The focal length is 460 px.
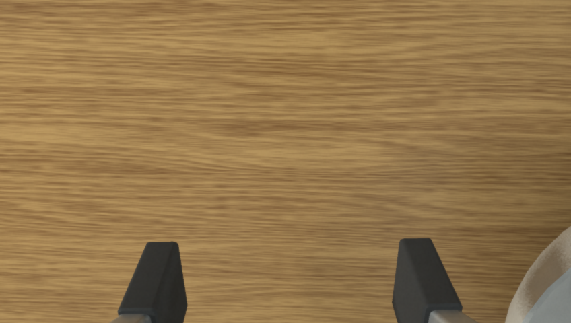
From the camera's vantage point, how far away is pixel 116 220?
0.267 m

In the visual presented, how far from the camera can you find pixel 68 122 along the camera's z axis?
240 mm

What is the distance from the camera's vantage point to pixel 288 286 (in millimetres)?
285

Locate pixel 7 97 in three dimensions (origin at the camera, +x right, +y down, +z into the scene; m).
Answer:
(-0.141, -0.032, 0.235)

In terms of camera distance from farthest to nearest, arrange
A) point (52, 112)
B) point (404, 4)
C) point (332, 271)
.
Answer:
point (332, 271), point (52, 112), point (404, 4)

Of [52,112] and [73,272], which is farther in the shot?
[73,272]

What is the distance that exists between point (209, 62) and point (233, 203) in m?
0.080

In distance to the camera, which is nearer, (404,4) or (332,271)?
(404,4)

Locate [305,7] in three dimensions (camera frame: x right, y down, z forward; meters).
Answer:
(0.009, -0.070, 0.209)

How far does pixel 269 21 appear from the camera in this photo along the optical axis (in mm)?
213

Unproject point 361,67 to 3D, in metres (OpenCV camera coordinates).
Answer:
(0.037, -0.045, 0.221)

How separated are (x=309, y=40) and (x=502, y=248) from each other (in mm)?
164

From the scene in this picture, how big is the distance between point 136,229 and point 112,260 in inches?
1.16

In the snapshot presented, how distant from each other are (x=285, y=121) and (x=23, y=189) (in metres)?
0.153

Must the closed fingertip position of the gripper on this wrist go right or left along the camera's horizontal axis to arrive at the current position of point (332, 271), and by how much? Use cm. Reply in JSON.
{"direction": "right", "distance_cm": 2.7}

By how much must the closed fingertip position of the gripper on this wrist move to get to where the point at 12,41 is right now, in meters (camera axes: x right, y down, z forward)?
(-0.132, -0.091, 0.083)

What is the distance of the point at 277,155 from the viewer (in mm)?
244

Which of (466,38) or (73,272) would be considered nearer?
(466,38)

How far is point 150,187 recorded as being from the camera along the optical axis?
0.256 metres

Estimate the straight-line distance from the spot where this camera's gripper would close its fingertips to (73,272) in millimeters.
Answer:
201

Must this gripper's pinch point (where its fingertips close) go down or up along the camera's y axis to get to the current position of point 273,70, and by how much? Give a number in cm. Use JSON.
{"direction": "up", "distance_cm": 7.8}

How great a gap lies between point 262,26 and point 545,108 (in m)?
0.144

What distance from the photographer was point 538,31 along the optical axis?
0.690 feet

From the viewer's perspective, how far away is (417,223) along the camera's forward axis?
0.853 feet

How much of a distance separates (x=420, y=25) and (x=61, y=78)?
0.573ft

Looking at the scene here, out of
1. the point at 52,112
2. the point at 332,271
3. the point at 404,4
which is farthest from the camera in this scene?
the point at 332,271

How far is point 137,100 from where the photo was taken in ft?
0.764
